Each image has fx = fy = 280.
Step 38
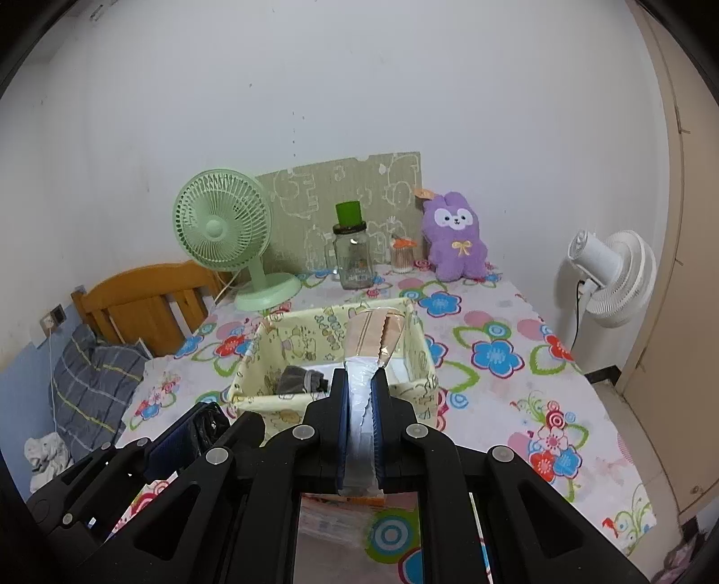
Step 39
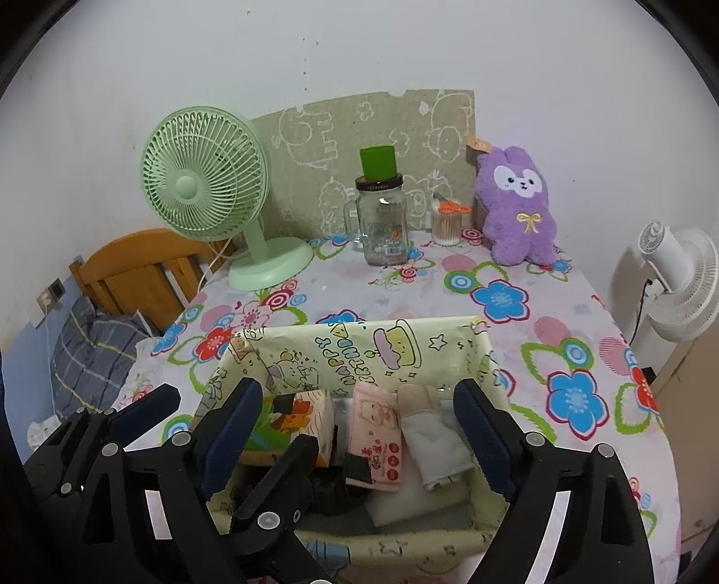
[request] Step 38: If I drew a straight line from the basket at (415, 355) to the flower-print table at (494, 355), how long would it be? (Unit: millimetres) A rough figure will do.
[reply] 167
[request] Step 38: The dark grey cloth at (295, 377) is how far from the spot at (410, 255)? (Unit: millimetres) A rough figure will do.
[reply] 422
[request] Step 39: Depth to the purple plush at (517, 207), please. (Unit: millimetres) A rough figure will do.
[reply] 362
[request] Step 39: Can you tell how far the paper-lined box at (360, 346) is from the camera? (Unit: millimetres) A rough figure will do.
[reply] 209
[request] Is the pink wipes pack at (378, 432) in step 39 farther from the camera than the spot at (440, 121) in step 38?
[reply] No.
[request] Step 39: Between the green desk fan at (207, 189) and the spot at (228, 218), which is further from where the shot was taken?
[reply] spot at (228, 218)
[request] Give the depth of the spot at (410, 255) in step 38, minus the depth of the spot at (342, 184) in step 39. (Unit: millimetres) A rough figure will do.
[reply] 127
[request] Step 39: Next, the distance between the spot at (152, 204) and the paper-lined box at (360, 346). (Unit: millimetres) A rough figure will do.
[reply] 402
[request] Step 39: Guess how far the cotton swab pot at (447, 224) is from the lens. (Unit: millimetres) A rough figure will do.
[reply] 445
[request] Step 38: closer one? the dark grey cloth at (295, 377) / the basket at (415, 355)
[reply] basket
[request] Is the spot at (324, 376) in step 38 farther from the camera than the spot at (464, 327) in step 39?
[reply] Yes.
